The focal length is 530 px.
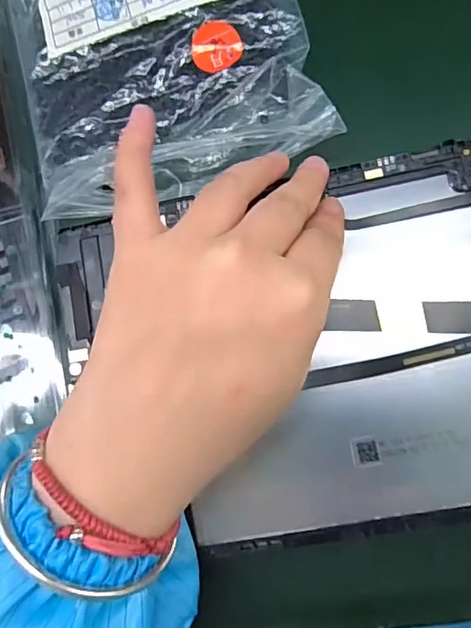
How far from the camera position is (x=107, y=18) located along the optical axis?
0.858 feet

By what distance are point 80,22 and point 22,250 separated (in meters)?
0.12

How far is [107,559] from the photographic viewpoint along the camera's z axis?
0.16 metres

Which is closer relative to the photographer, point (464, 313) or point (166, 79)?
point (464, 313)

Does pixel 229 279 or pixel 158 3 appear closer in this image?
pixel 229 279

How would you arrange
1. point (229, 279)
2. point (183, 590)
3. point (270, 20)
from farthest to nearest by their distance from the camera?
point (270, 20) > point (183, 590) > point (229, 279)

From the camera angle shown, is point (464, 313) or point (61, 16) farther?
point (61, 16)

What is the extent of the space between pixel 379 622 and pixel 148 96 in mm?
264

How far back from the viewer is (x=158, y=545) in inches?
6.45

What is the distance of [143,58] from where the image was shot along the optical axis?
262 millimetres

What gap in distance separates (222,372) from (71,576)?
0.07 m

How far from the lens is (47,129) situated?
0.881 feet

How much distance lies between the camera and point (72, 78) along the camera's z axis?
268 mm

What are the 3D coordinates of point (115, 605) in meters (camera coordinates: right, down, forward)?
(-0.038, 0.092, 0.169)

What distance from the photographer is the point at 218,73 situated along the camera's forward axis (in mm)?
255

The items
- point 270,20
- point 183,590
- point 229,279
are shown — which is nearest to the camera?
point 229,279

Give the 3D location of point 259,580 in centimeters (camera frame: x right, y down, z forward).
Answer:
(1.0, 11.5, 22.9)

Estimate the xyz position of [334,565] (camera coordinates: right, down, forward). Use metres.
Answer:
(0.041, 0.103, 0.218)

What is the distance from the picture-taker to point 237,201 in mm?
179

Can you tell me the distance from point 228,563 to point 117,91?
22.8 centimetres

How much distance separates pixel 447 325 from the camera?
210 mm

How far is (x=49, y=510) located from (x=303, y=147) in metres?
0.17

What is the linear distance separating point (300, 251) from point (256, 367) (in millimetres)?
43
